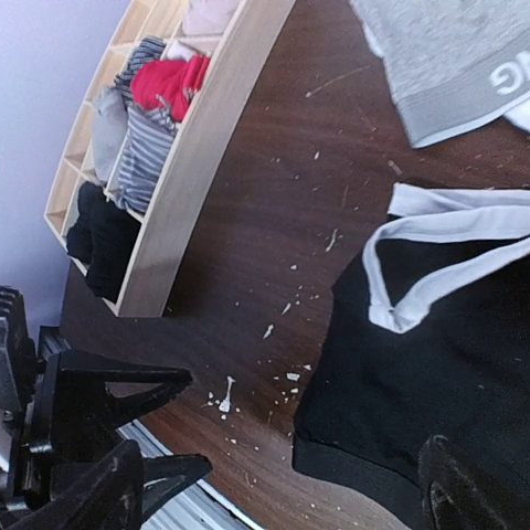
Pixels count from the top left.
**The black cloth seen at (510, 370) would fall on which page of a book spread, left or right, if the image is printed as-is?
(A) left (B) right**
(B) right

**If the hand sits mid-frame, which side of it, left or right, has more room to spare because of the black cloth seen at (510, 370)?
(A) right (B) left**
(B) left

